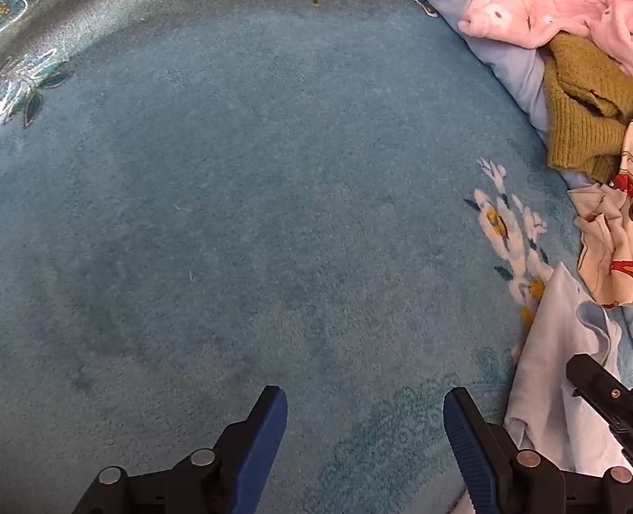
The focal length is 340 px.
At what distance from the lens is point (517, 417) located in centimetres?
15.3

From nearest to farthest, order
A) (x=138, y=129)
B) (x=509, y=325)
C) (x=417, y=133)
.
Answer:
(x=138, y=129) → (x=509, y=325) → (x=417, y=133)

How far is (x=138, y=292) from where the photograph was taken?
0.434 feet

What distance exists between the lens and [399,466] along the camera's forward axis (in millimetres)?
144

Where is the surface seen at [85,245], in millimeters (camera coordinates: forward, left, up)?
(129, 108, 9)

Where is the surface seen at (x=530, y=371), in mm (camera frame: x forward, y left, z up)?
(173, -136, -71)

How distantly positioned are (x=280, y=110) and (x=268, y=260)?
9.5cm

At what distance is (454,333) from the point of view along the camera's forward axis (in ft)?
0.601

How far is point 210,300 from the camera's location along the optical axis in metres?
0.143

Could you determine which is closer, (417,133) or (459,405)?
(459,405)

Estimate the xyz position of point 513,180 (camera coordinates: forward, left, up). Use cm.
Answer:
(25.7, -17.3, 7.4)

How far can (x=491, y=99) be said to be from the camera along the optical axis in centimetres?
28.3

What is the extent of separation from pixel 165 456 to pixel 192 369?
0.041m

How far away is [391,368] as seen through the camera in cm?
16.2

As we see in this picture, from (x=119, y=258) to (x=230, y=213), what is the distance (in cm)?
5.8

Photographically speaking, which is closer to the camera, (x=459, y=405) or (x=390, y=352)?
(x=459, y=405)

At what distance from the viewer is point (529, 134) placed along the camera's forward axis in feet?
0.958

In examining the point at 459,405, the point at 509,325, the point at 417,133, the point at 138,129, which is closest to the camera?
the point at 459,405

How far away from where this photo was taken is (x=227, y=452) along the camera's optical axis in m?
0.073

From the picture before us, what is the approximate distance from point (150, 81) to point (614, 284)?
0.427m

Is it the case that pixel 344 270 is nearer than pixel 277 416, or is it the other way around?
pixel 277 416

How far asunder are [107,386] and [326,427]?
10.2 cm

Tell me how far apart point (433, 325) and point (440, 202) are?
0.085 metres
